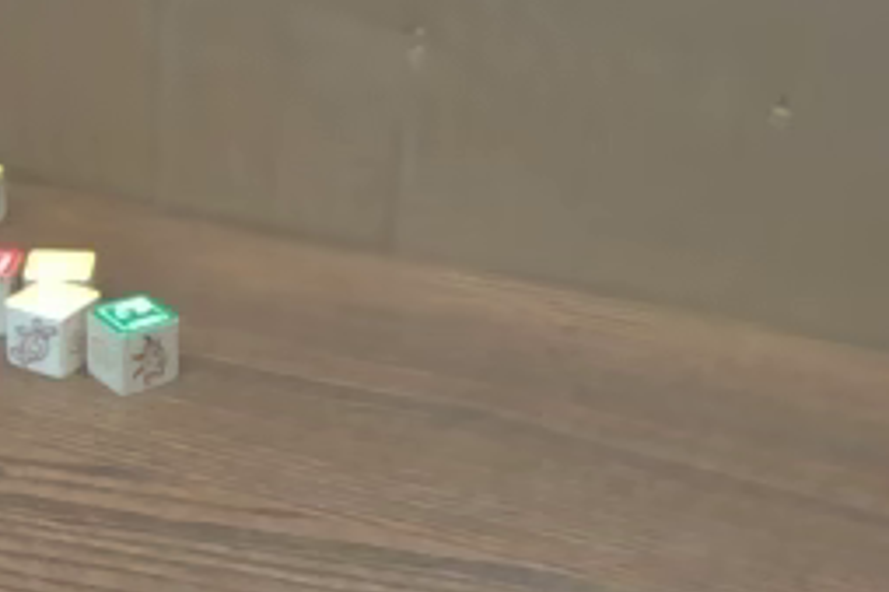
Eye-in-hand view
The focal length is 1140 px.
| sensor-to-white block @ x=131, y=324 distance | 0.477 m. |
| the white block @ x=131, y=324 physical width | 0.037 m. |
